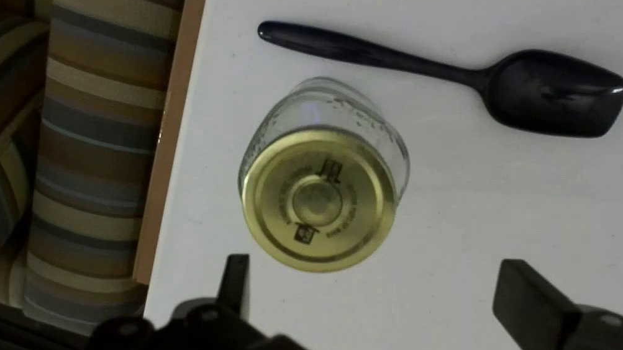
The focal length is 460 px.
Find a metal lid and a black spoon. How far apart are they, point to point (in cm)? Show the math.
Metal lid: at (319, 200), depth ≈ 18.6 cm
Black spoon: at (443, 69), depth ≈ 32.4 cm
Gap in the image plane ≈ 13.8 cm
Depth gap = 32.4 − 18.6 = 13.8 cm
Total distance = √(gap in the image plane² + depth gap²) = √(13.8² + 13.8²) = 19.5 cm
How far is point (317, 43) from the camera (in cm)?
32.0
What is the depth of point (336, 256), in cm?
19.4
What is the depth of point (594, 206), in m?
0.358
